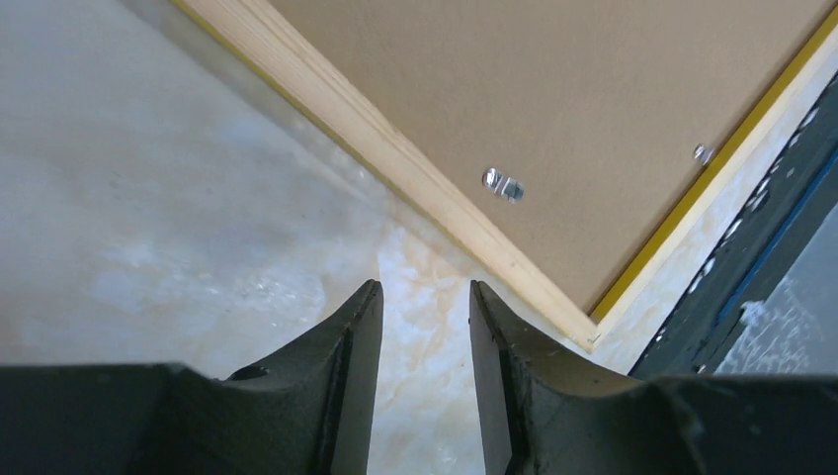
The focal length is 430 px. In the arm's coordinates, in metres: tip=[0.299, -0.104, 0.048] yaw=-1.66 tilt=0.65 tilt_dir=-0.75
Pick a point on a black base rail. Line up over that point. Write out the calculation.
Black base rail: pixel (750, 257)
Going straight down, the gripper lands at: (388, 254)
Error right in the picture ≈ 0.310 m
Error up in the picture ≈ -0.064 m
Picture right, in the arm's axes = (cos(yaw), sin(yaw)) = (cos(-1.66), sin(-1.66)) = (-0.089, -0.996)
Picture up, in the arm's axes = (-sin(yaw), cos(yaw)) = (0.996, -0.089)
Move = error right · picture right + error up · picture up = 0.310 · (-0.089, -0.996) + (-0.064) · (0.996, -0.089) = (-0.091, -0.303) m
New position = tip + move = (0.299, -0.104) + (-0.091, -0.303) = (0.208, -0.407) m
Length of the move = √((-0.091)² + (-0.303)²) = 0.316 m
Lined up before the move (within 0.02 m)? 0.316 ≥ 0.02, so no
